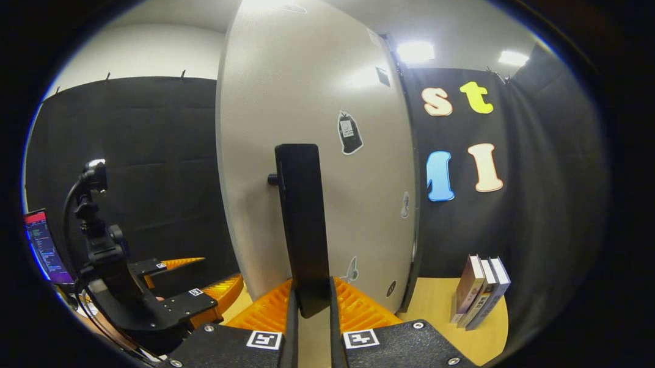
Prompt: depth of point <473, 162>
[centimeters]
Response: 80.4

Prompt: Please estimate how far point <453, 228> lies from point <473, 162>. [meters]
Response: 0.402

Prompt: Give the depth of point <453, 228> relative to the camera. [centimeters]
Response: 80.4

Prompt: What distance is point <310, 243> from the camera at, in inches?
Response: 4.7

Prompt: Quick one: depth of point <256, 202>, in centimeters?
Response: 11.9

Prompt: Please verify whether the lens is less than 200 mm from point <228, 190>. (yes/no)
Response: Yes

